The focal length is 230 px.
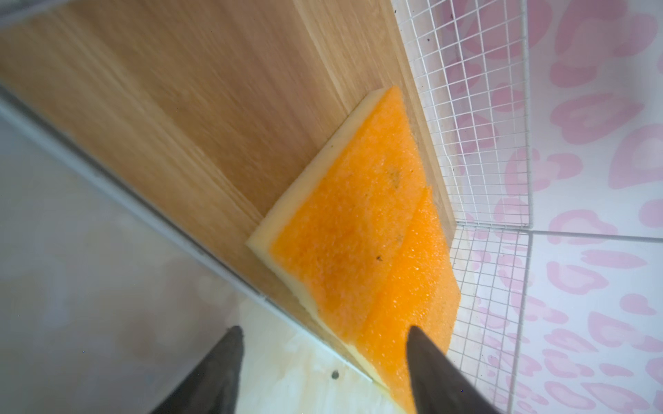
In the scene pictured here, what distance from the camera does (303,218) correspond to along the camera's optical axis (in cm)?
8.7

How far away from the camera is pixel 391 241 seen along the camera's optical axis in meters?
0.131

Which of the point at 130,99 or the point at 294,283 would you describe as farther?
the point at 294,283

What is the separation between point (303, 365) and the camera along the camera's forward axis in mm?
133

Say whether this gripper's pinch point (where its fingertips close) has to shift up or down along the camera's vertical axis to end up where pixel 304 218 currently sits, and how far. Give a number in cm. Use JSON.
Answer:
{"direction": "up", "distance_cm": 4.7}

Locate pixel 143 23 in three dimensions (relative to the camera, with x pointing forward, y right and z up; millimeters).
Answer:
(67, -52, 50)

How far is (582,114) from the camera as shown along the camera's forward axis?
0.850 feet

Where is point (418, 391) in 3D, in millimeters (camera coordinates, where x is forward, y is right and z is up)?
(83, 34, -62)

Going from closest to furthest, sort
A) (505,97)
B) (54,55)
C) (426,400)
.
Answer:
(54,55) < (426,400) < (505,97)

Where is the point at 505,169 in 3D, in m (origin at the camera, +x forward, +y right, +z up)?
(0.331, 0.262, 0.050)

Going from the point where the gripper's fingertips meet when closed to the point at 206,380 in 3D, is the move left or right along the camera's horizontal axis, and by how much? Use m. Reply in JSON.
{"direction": "left", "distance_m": 0.033}

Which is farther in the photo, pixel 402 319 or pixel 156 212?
pixel 402 319

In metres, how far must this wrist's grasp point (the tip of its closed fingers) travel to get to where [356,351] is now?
0.033

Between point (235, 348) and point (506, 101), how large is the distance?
1.235 ft

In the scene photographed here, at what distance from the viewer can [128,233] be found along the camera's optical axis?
76mm

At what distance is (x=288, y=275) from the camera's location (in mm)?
85

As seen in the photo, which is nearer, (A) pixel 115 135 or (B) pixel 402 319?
(A) pixel 115 135

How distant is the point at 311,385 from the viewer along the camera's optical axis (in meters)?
0.138

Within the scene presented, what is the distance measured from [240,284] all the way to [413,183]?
0.114 meters

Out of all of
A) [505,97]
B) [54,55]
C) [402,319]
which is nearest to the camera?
[54,55]

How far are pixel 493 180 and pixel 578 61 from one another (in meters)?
0.149

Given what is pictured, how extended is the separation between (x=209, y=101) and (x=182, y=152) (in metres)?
0.019

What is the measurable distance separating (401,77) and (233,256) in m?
0.167

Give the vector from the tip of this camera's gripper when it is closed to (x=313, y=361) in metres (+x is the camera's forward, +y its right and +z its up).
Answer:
(0.044, -0.005, -0.036)

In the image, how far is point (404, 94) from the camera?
179mm

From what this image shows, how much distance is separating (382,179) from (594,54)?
29.6 centimetres

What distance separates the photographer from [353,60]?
0.438ft
